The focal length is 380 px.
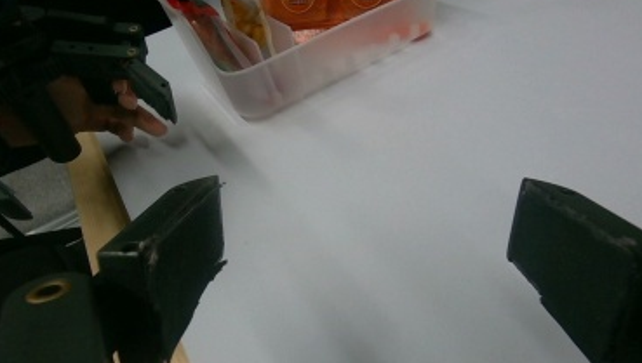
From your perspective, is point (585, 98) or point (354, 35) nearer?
point (585, 98)

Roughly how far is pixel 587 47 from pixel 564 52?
19 millimetres

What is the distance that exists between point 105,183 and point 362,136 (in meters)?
0.222

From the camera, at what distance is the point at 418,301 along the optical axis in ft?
0.602

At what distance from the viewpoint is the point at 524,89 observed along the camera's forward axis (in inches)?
11.16

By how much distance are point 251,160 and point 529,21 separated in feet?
0.960

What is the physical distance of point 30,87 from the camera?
22.7cm

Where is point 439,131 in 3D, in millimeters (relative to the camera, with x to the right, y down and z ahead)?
(85, -36, 269)

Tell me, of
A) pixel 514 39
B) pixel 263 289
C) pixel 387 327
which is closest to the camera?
pixel 387 327

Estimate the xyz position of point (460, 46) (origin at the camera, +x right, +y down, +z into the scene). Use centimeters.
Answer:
(12.9, -12.5, 34.6)

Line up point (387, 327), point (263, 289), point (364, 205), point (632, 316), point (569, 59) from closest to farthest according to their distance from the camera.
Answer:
point (632, 316) < point (387, 327) < point (263, 289) < point (364, 205) < point (569, 59)

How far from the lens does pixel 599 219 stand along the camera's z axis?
74 millimetres

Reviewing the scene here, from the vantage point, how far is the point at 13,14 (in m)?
0.214

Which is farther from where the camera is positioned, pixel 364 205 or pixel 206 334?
pixel 364 205

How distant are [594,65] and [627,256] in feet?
0.958

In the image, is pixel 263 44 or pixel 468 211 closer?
pixel 468 211

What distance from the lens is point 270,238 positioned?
0.754ft

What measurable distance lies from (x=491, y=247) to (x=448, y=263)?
0.081ft

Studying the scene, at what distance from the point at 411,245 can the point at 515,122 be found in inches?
4.97

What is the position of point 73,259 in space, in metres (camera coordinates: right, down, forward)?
(-0.209, 0.066, 0.321)

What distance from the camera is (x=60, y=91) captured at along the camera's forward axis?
26.5 centimetres

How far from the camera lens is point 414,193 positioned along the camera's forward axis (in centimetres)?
23.2

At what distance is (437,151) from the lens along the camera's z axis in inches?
10.00
